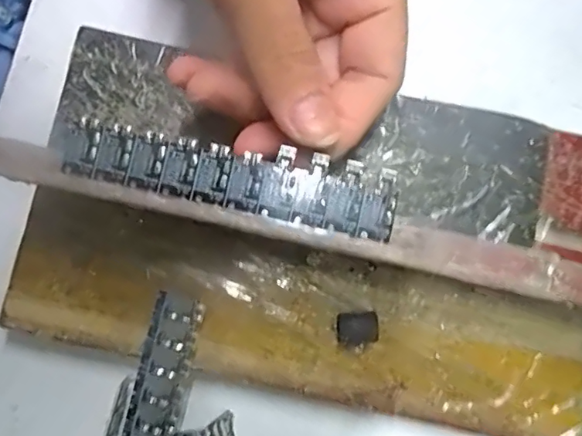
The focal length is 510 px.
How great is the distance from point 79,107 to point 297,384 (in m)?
0.144

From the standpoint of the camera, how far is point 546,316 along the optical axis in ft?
0.675

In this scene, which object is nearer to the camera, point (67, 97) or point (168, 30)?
point (67, 97)

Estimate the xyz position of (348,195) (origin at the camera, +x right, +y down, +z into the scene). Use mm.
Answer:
(19, -7, 163)

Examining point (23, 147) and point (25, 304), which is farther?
point (25, 304)

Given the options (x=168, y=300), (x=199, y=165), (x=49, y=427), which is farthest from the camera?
(x=49, y=427)

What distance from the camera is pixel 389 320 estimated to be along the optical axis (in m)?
0.206

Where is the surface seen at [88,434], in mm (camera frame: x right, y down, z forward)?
(-85, 91, 218)

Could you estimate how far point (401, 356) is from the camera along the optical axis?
0.204 meters

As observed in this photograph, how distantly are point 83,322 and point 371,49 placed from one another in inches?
5.99

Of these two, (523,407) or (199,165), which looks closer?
(199,165)

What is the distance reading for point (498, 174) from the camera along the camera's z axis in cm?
20.8

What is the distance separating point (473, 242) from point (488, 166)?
58 millimetres

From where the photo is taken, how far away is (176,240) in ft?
0.683

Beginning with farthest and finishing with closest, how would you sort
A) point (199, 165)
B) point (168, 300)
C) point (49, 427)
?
point (49, 427), point (168, 300), point (199, 165)

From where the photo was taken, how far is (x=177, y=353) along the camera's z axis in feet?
0.649

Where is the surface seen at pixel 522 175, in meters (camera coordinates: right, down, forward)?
(0.095, -0.017, 0.208)

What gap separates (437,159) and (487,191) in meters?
0.024

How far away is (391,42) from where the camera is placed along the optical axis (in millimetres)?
167

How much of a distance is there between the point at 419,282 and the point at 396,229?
0.051 m

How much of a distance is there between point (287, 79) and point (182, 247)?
0.087 m

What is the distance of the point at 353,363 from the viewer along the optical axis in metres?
0.205

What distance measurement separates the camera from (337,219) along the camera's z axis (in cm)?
16.3
